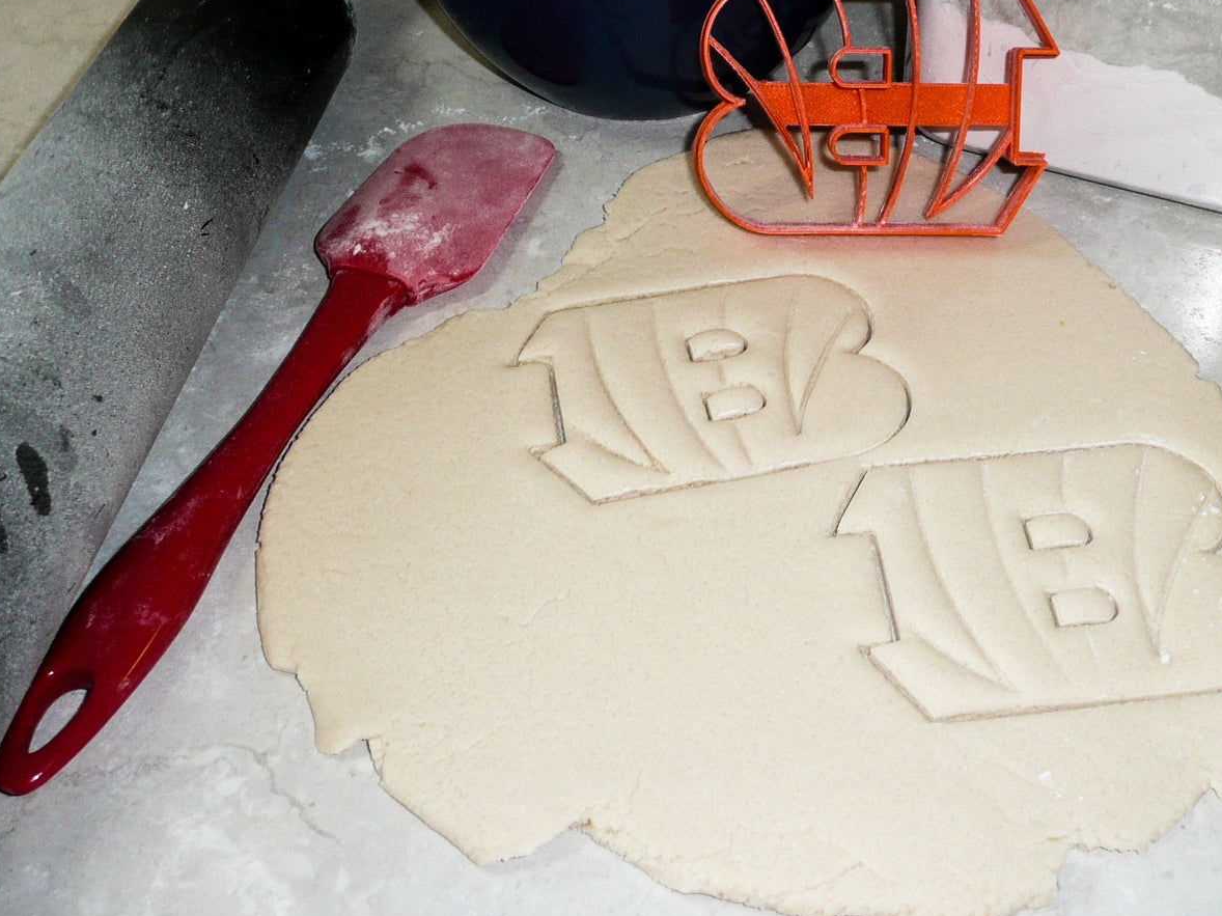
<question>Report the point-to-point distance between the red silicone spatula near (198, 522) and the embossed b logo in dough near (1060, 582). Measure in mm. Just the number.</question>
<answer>201</answer>
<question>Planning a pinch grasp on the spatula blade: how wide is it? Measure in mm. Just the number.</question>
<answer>40</answer>
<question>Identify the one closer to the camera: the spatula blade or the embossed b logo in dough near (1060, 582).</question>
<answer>embossed b logo in dough</answer>
